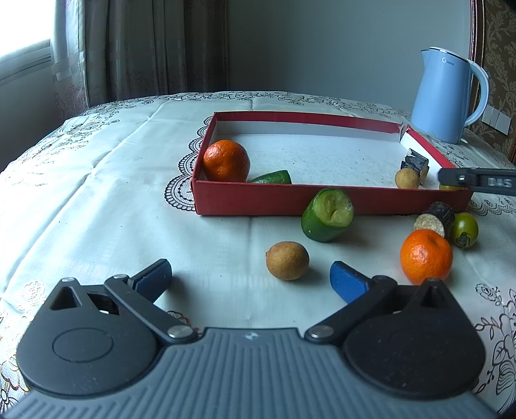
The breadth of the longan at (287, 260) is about 3 centimetres.
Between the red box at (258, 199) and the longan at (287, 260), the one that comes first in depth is the longan.
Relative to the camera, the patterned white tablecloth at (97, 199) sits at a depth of 21 centimetres.
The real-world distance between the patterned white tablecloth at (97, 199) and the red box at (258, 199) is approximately 17 centimetres.
